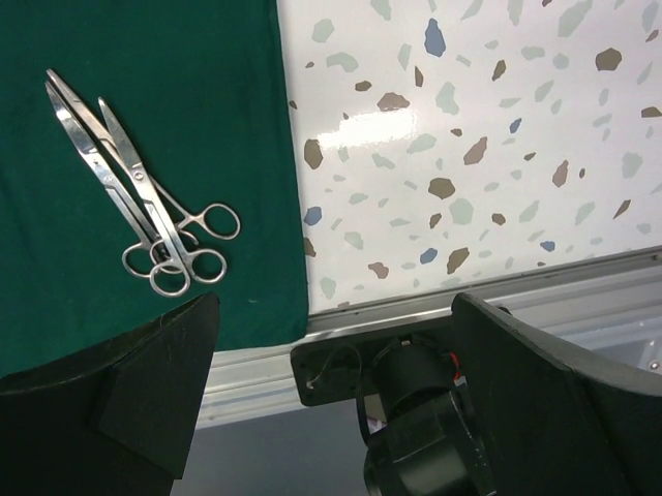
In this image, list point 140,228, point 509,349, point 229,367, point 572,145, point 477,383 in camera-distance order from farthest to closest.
point 229,367, point 572,145, point 140,228, point 477,383, point 509,349

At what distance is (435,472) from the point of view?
238 mm

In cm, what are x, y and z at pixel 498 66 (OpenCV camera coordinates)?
(10.3, -12.2, 26.2)

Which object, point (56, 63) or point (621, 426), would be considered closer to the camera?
point (621, 426)

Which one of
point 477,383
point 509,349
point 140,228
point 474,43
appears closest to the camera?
point 509,349

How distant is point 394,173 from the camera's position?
28.8 cm

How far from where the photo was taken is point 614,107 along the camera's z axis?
287 mm

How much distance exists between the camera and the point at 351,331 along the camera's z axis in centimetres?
35.0

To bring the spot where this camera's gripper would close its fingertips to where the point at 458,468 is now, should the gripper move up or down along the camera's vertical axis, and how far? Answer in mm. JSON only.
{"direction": "down", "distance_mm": 106}

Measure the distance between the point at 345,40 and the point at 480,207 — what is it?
15.6cm

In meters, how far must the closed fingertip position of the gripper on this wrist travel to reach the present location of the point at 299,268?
0.164

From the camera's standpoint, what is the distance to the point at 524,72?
266 millimetres

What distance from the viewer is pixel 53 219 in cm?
26.5

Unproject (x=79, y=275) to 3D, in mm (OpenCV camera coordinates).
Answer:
(-185, 15, 287)

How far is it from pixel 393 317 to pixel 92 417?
0.293 meters

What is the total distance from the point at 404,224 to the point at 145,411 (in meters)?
0.244

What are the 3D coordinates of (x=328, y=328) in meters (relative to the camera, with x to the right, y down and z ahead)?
(-0.009, 0.063, 0.346)

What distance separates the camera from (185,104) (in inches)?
9.59

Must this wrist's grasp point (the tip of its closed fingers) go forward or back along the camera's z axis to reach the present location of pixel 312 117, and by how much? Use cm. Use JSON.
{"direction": "forward", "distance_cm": 11.1}

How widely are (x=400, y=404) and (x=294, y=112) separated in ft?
0.735

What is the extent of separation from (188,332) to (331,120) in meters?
0.185

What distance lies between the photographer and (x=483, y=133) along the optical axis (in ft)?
0.928

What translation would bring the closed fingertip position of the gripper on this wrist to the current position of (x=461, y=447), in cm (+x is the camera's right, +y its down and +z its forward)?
(7.4, 9.7, 9.0)

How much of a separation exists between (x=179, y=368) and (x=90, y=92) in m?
0.201

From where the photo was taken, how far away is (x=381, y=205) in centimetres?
29.9

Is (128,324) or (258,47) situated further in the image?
(128,324)

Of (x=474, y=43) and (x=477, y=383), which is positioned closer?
(x=477, y=383)
